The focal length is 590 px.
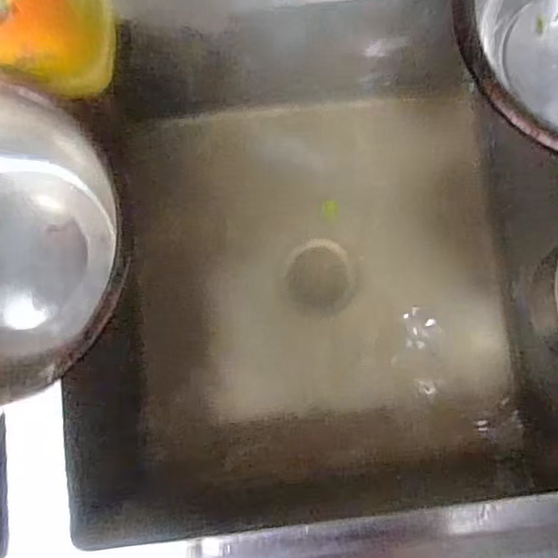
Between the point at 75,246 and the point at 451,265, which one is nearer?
the point at 75,246

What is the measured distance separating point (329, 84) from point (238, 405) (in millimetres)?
446

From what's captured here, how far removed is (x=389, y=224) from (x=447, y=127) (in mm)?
153

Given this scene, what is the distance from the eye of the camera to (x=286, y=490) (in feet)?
2.585

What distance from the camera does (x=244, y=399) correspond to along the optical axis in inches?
32.03

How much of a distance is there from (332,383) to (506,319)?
0.839 feet

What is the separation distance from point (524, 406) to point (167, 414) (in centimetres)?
47.8

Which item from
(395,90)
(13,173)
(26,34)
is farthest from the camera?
(395,90)

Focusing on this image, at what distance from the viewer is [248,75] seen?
756 millimetres

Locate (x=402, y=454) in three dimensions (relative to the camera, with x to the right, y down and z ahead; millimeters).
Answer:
(168, 234, 779)

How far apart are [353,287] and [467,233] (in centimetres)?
17.4

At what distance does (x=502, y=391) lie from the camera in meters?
0.774

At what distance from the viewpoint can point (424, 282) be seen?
798 millimetres

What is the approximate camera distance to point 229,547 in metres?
0.555

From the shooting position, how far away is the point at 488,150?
78.5cm

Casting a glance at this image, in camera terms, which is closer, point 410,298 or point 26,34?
point 26,34

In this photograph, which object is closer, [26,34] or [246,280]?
[26,34]

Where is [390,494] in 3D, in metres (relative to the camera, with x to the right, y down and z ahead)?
(0.151, 0.286, 0.777)

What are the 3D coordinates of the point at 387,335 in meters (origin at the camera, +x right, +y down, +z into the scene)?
(0.150, 0.078, 0.800)

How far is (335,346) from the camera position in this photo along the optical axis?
81.3 cm

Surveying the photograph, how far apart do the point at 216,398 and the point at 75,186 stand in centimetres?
35.3

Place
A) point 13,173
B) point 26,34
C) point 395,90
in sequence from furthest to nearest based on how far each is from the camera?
point 395,90, point 13,173, point 26,34

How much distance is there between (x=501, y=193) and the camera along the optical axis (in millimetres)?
788
